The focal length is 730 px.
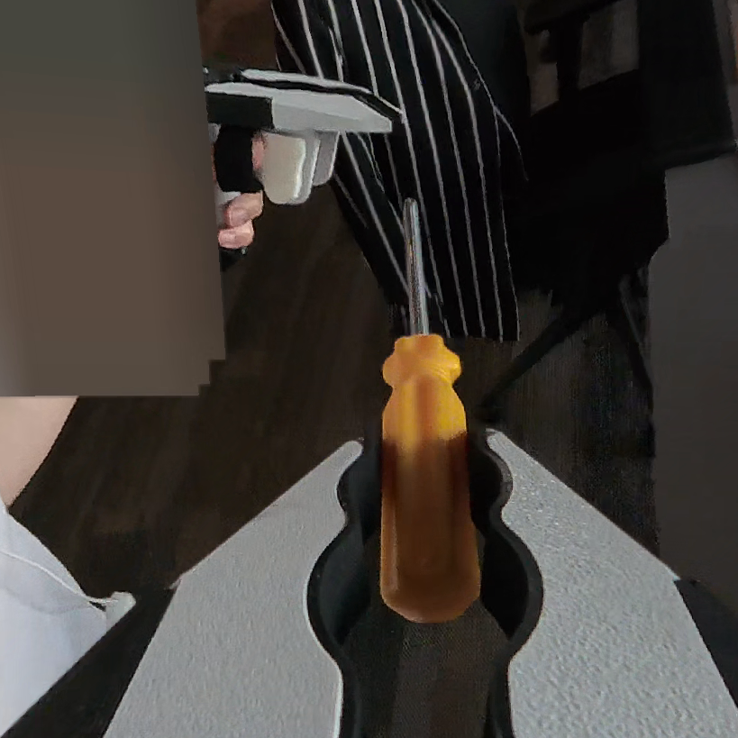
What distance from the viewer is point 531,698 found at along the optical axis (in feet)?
0.234

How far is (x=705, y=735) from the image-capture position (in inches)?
2.57

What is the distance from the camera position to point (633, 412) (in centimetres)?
153.5

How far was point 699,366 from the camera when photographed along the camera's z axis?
0.766 feet
